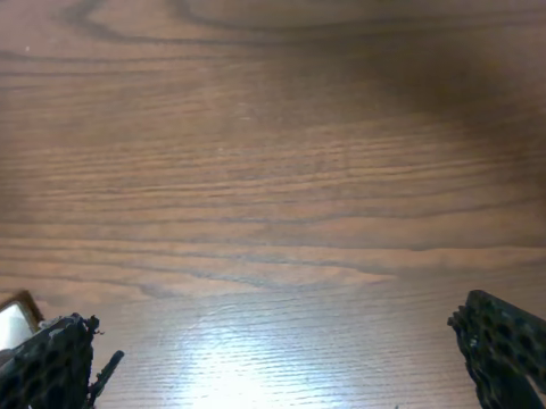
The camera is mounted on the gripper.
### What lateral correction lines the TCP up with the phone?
left 213 mm

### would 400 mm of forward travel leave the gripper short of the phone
no

